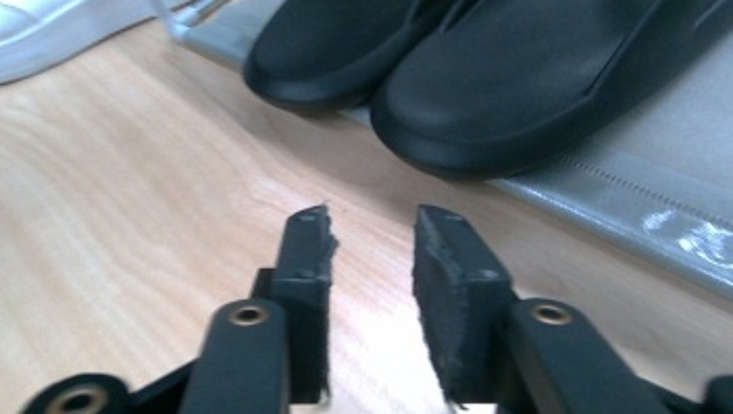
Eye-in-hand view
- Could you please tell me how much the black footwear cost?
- Sorry, the photo can't show its price.
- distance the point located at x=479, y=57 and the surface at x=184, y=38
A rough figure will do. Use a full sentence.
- The 3D distance between the point located at x=479, y=57 and the surface at x=184, y=38 comes to 9in.
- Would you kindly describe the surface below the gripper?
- It is a light brown surface with a wood-grain look.
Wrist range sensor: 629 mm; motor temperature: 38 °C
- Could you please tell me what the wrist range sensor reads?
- The wrist range sensor reads 629 mm.
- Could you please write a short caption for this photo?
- Gripper approaching black footwear
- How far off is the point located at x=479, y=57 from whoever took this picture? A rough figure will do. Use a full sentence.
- From the lens, the point located at x=479, y=57 is about 8in away.
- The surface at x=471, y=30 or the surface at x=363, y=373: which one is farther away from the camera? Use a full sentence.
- Seen from the camera, of the surface at x=471, y=30 and the surface at x=363, y=373 the further one is the surface at x=471, y=30.
